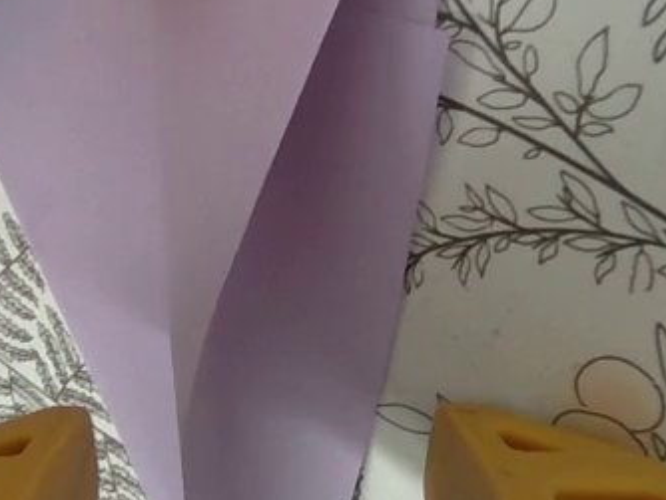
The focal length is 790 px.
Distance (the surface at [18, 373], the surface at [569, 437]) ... 10 cm.
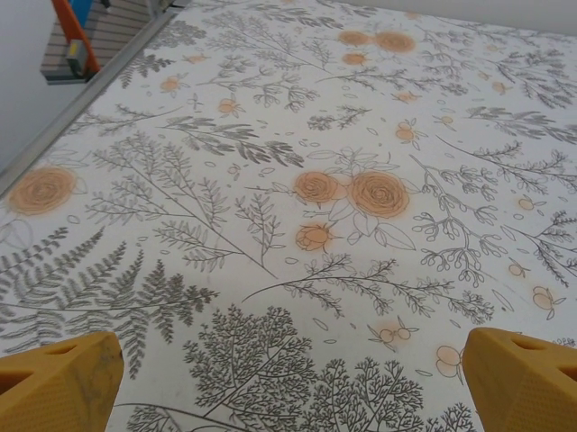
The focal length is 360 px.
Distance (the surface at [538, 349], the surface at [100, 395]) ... 10 cm.
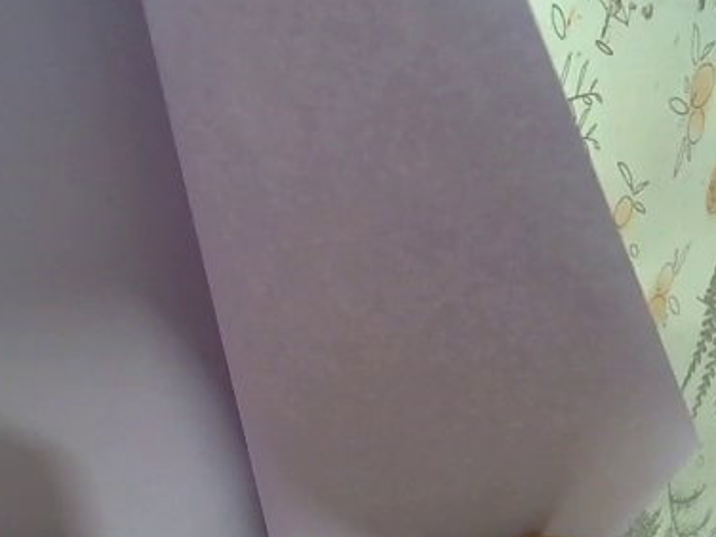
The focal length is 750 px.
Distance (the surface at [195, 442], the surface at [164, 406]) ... 1 cm.
